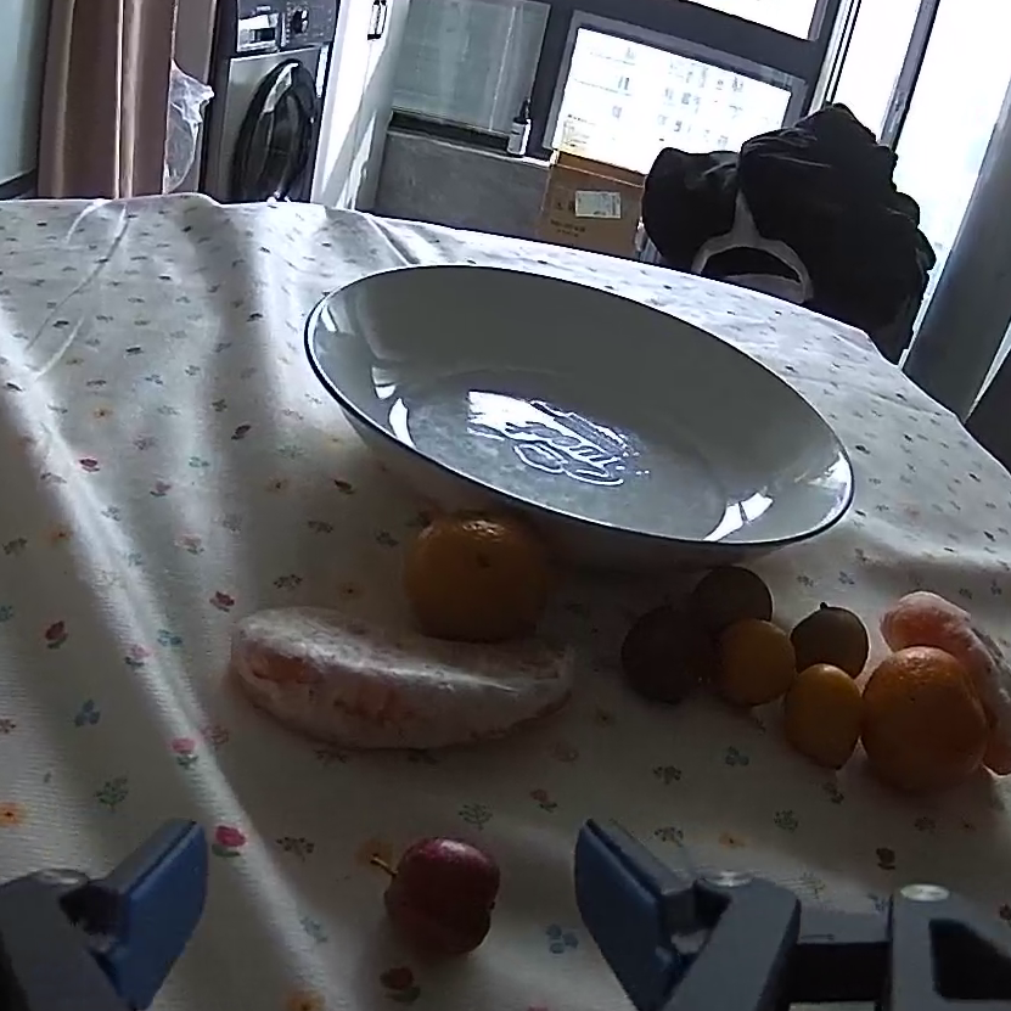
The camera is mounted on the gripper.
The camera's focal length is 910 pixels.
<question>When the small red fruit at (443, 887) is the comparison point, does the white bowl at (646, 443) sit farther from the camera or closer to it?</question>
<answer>farther</answer>
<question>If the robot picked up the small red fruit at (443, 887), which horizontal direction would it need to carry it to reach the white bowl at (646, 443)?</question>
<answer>right</answer>
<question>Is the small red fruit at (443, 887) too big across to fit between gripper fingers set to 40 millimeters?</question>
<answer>no</answer>
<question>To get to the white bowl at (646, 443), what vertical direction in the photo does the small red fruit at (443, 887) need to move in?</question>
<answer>up</answer>
